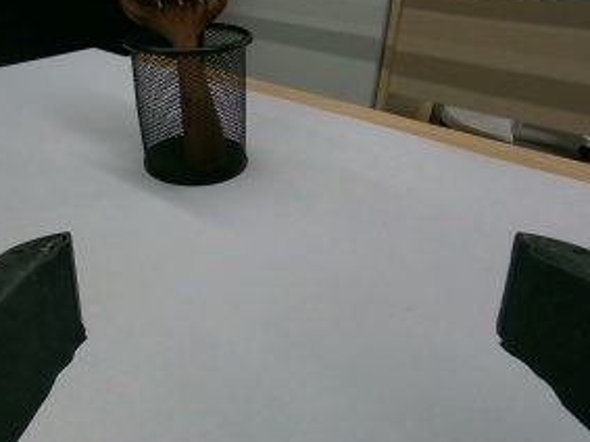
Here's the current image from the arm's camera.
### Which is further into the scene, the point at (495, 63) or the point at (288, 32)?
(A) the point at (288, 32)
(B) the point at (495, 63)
A

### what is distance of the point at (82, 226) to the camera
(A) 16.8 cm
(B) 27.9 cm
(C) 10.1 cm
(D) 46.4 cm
B

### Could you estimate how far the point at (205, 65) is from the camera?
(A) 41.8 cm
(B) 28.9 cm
B

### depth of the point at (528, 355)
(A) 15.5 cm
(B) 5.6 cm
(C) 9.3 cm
C

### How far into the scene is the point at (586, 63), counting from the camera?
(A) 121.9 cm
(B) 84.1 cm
A

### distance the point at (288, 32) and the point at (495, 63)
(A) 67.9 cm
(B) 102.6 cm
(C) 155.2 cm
A

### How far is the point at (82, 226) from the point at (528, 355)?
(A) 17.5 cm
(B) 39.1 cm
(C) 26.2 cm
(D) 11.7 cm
C

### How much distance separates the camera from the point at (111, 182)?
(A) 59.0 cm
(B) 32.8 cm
B

